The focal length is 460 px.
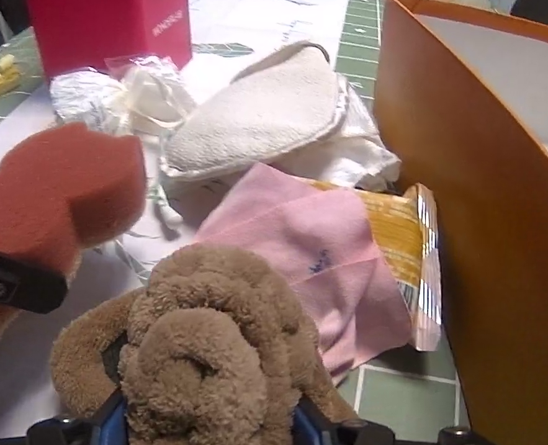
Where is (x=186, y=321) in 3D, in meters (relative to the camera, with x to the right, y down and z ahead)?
(-0.022, 0.025, 0.116)

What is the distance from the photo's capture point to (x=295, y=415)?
0.362 ft

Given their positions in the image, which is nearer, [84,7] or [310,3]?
[84,7]

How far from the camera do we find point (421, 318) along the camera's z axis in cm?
19.9

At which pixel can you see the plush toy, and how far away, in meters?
(207,362), 0.110 meters

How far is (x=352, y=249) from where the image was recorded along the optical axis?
7.97 inches

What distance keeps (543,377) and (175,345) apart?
0.416ft

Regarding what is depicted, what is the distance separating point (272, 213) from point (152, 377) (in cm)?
12.5

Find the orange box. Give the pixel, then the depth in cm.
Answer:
(498, 195), 18.0 cm

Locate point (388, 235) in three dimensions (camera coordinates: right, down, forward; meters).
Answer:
(0.052, 0.005, 0.208)

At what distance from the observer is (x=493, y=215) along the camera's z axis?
7.26 inches

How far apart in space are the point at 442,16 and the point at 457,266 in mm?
210

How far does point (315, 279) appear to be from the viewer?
205 mm

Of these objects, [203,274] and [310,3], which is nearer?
[203,274]

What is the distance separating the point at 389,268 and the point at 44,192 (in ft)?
0.502

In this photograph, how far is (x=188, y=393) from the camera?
0.106 meters

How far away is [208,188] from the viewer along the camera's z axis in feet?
0.905

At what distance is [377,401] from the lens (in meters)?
0.196

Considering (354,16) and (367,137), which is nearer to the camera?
(367,137)
